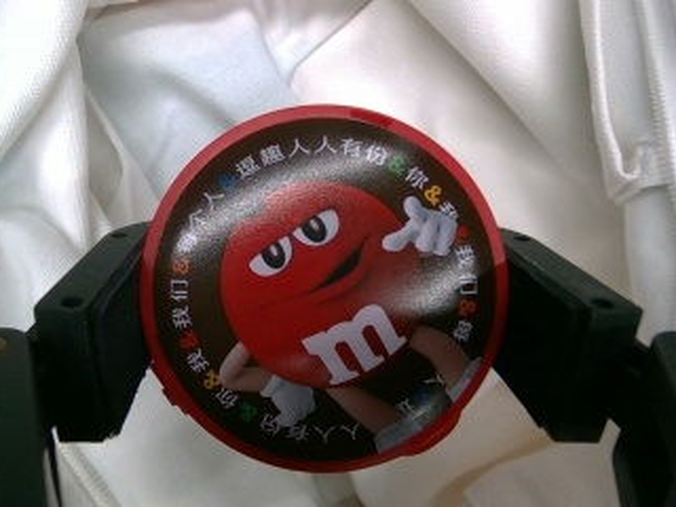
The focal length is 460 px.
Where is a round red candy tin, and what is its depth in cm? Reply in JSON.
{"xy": [324, 258], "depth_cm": 8.0}
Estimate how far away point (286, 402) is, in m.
0.081
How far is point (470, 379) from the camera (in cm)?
8.2
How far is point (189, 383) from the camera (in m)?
0.081
